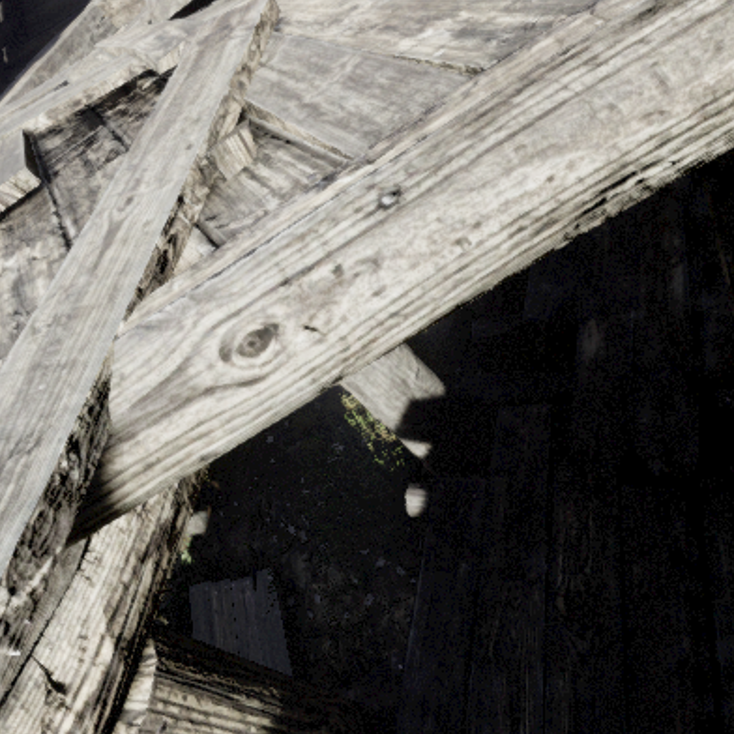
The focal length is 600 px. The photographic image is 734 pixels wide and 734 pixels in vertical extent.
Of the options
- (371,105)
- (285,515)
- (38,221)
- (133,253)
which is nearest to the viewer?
(133,253)

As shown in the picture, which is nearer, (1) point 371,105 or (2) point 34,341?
(2) point 34,341

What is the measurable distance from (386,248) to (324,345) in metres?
0.25

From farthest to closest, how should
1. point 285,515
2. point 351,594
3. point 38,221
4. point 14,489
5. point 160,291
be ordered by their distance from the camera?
point 285,515 → point 351,594 → point 38,221 → point 160,291 → point 14,489

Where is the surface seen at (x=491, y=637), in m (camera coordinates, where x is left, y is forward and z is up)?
(-0.72, 4.01, -1.61)

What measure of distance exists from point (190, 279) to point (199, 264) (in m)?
0.06

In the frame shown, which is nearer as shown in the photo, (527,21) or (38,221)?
(527,21)

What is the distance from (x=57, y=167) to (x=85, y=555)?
184cm

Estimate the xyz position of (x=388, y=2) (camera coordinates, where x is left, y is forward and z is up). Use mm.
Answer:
(-84, 2223, 1433)

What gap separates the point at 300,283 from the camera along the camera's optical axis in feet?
4.12

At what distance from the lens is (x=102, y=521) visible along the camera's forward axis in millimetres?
1465

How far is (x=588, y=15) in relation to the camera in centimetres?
127

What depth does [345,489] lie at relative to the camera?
271 inches

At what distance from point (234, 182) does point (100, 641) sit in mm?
1636

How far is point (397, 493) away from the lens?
23.8ft

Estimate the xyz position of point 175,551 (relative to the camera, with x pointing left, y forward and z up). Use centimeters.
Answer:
(80, 250, -75)

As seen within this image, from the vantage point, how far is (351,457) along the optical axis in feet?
23.2

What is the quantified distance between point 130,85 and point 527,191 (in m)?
2.92

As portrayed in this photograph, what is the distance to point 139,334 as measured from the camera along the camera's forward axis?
1335mm

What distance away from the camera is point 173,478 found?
4.74ft

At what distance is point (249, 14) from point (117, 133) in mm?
868

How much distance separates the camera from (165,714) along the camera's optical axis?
2.35 meters

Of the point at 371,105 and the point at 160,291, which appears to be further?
the point at 371,105
